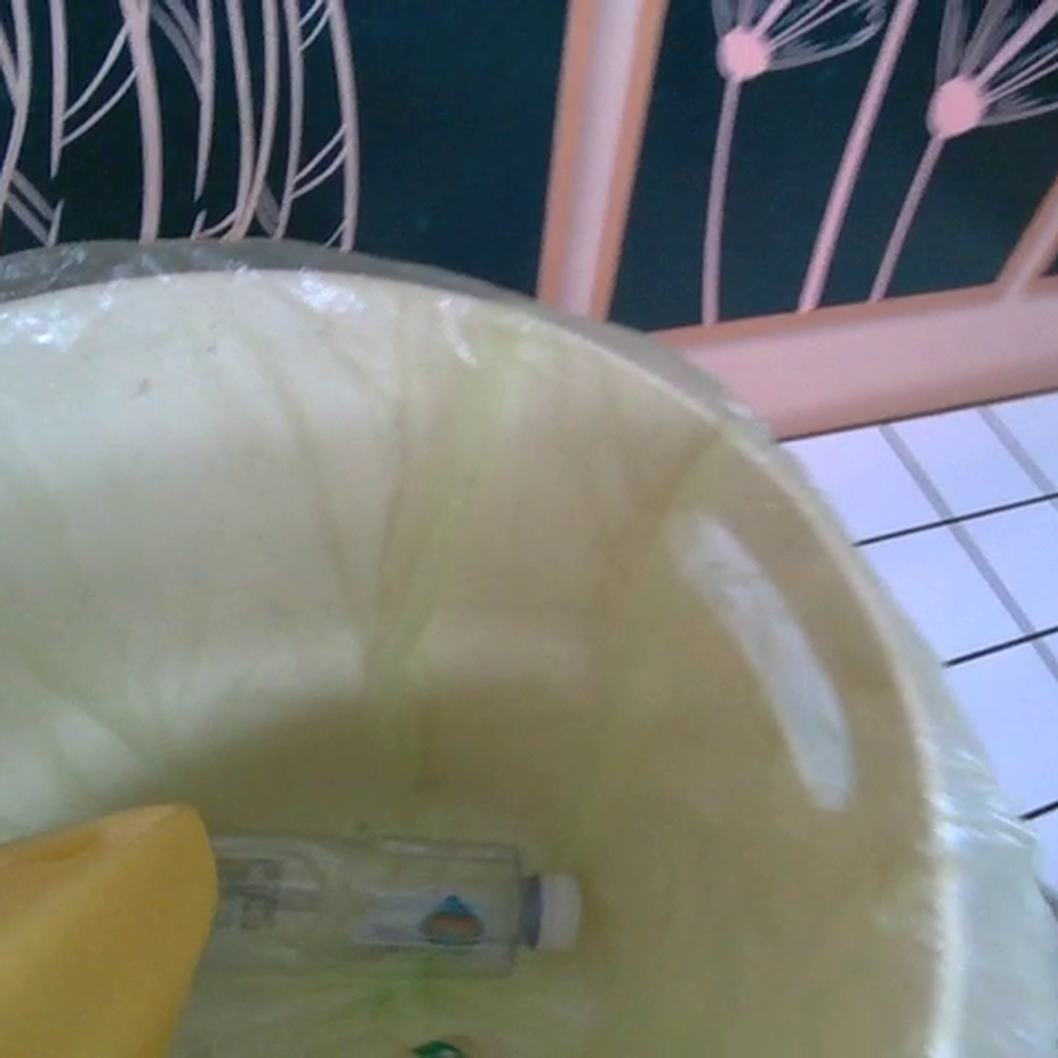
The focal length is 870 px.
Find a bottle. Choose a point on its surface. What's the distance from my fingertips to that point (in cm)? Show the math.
Where the fingertips would meet: pixel (641, 851), depth ≈ 9.4 cm
Bottle: pixel (380, 904), depth ≈ 38.5 cm
Ahead = object depth − fingertip depth = 38.5 − 9.4 = 29.1 cm
Right of the fingertips ≈ -11.2 cm
Down from the fingertips ≈ 13.0 cm
Straight-line distance = √(ahead² + right² + down²) = √(29.1² + (-11.2)² + 13.0²) = 33.8 cm
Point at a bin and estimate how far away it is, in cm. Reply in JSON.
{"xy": [320, 541], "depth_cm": 28.9}
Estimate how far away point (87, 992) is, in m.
0.07
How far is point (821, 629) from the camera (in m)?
0.21
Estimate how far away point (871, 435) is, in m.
0.67
